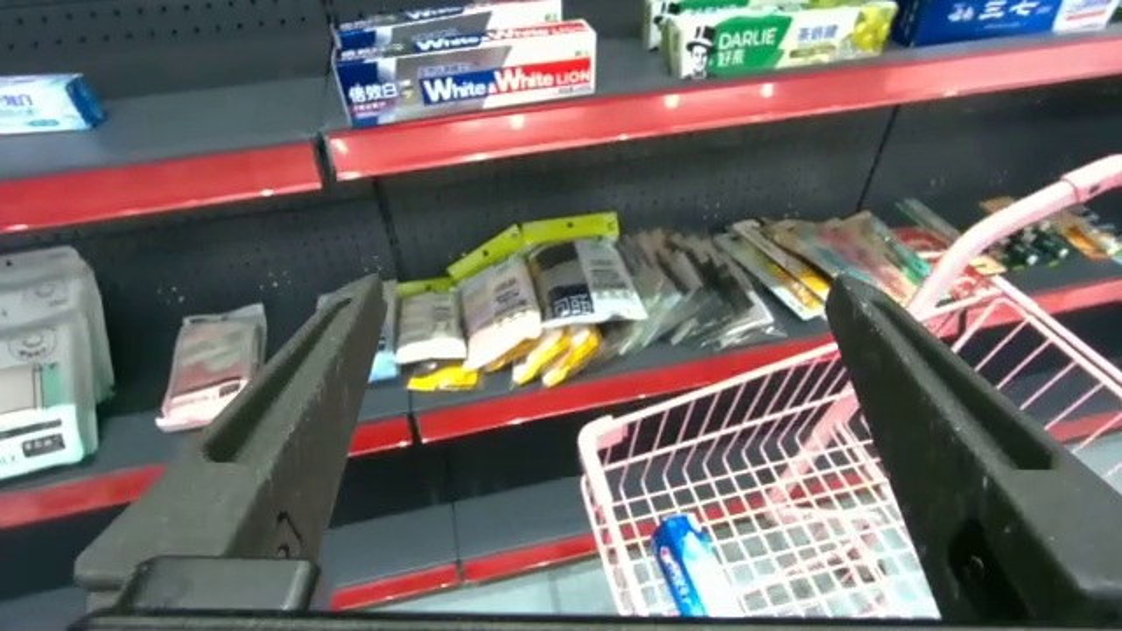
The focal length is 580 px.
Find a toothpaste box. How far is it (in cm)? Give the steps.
Location: (509, 67)
Endpoints: (341, 90), (594, 55)
Apparent span = sqrt((594 - 341)**2 + (90 - 55)**2) = 255 px
True span ~ 23.5 cm
Distance from the camera = focal length * true span / apparent span = 580 * 23.5 / 255 = 53.5 cm
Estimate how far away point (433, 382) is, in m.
0.855
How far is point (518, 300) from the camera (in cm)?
86.1
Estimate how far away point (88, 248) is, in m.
0.912
